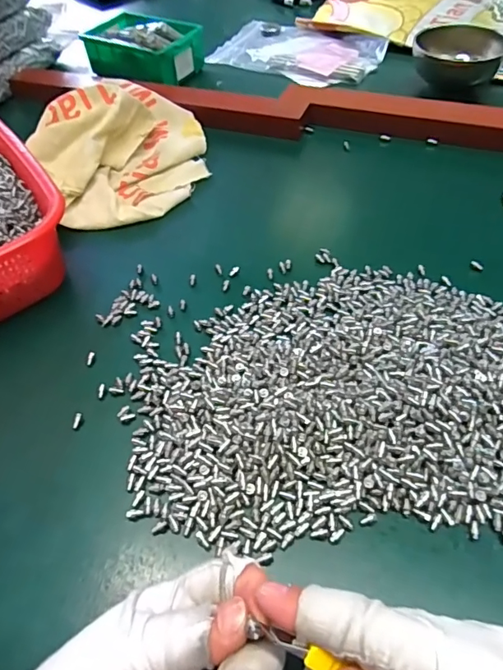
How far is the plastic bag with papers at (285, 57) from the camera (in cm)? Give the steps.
Edges: (221, 45), (378, 66)
Real size ≈ 22.6 cm
Size in the image = √((378 - 221)² + (66 - 45)²) = 158 px
Focal length ≈ 470 px
Depth = focal length × real size / size in the image = 470 × 22.6 / 158 = 67.2 cm
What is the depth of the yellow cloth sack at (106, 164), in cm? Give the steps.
Edges: (25, 145), (206, 145)
Real size ≈ 18.8 cm
Size in the image = 206 - 25 = 181 px
Depth = focal length × real size / size in the image = 470 × 18.8 / 181 = 48.8 cm
